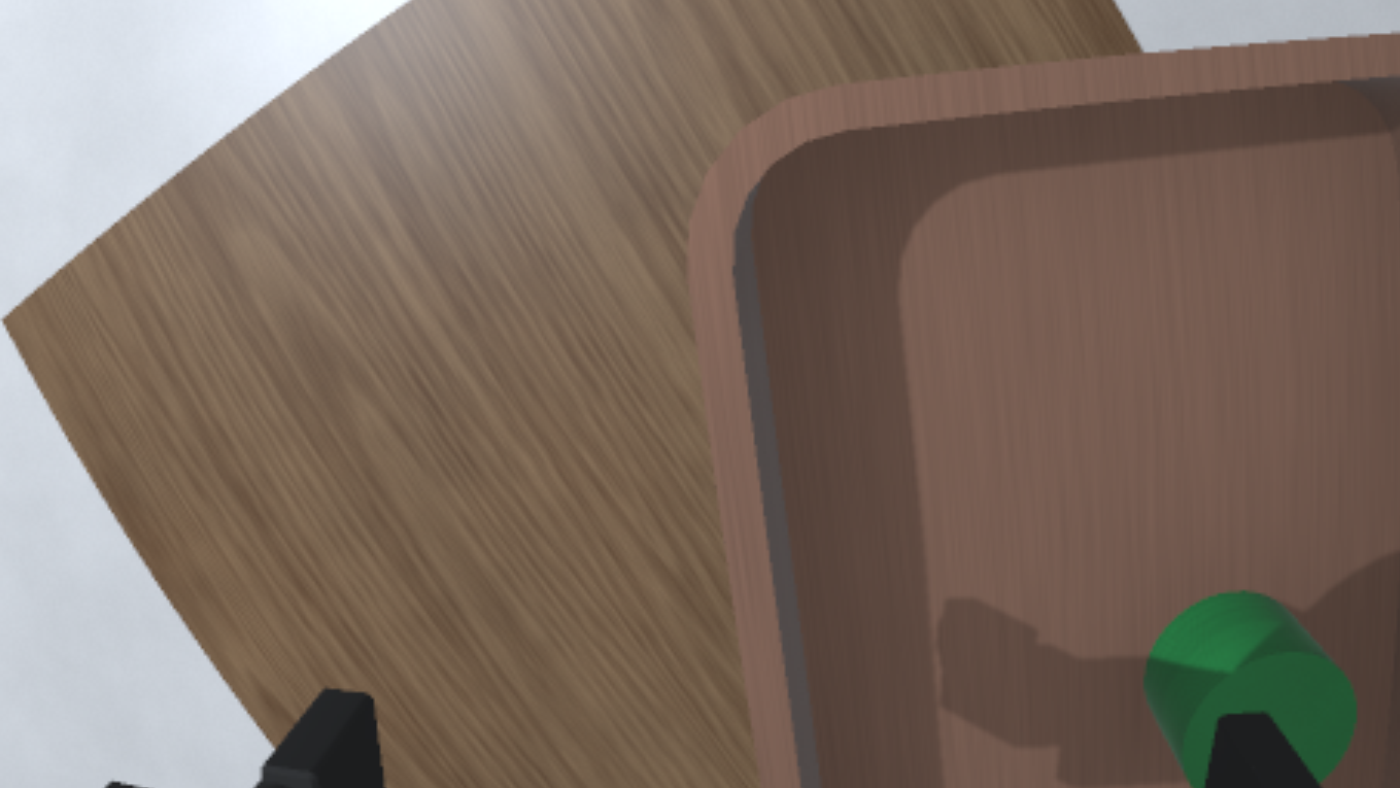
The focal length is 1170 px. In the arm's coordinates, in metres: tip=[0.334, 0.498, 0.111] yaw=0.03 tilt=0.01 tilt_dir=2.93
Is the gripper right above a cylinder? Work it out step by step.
Cylinder: at (1247, 672)
Going straight down, the gripper lands at: (807, 430)
Offset right in the picture ≈ 0.086 m
Offset up in the picture ≈ -0.039 m
Picture right, in the arm's axes = (cos(yaw), sin(yaw)) = (cos(0.03), sin(0.03)) = (1.000, 0.030)
Picture up, in the arm's axes = (-sin(yaw), cos(yaw)) = (-0.030, 1.000)
Move = offset right * picture right + offset up * picture up = 0.086 * (1.000, 0.030) + (-0.039) * (-0.030, 1.000) = (0.087, -0.036) m
New position = tip + move = (0.334, 0.498) + (0.087, -0.036) = (0.421, 0.462) m
Distance to move = sqrt(0.087^2 + (-0.036)^2) = 0.094 m
Lined up (within 0.02 m)? 0.094 >= 0.02, so no
